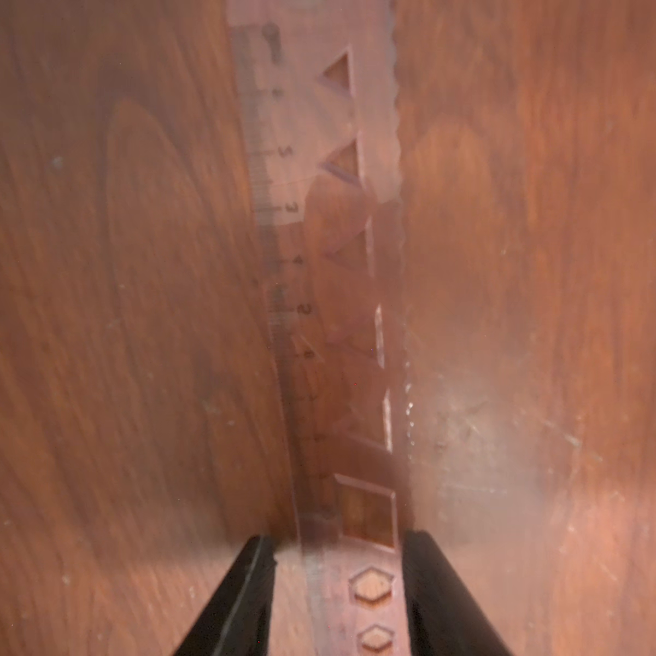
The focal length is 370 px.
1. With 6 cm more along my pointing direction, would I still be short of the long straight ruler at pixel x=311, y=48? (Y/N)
N.
